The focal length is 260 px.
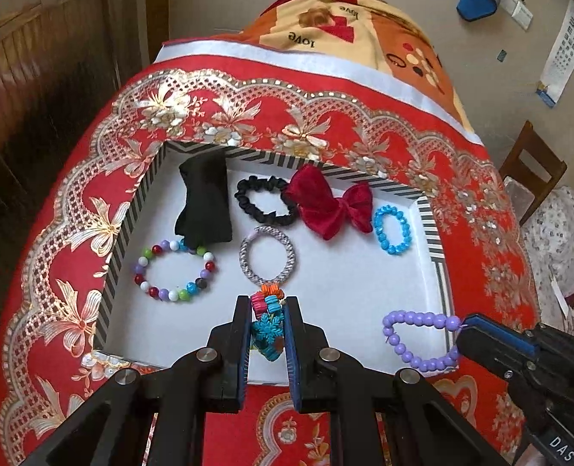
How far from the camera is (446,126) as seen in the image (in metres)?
0.437

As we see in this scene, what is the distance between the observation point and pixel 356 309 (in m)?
0.249

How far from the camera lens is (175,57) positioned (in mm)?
356

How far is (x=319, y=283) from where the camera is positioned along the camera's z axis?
0.253 metres

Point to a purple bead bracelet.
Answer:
[418, 340]

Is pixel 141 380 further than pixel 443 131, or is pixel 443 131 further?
pixel 443 131

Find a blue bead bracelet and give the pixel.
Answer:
(393, 231)

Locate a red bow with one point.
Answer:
[329,205]

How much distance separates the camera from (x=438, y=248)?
0.903 feet

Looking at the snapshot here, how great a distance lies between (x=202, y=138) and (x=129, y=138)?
10.5 centimetres

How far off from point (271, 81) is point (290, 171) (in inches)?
7.41

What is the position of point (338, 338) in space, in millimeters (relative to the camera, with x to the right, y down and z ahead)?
(50, 98, 230)

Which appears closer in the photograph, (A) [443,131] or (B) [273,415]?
(B) [273,415]

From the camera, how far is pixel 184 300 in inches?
8.38

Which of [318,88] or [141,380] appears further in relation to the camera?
[318,88]

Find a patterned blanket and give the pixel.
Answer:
(354, 19)

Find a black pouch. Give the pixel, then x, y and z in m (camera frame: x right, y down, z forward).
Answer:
(205, 203), at (-0.073, -0.027, 0.229)

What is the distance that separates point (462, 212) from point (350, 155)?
0.222 meters

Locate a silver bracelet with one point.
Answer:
(269, 256)

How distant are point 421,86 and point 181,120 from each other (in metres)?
0.465

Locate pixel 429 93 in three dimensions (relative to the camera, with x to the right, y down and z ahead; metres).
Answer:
(0.304, -0.293, 0.438)

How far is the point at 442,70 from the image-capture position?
20.89 inches

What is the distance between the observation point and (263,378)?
196 mm
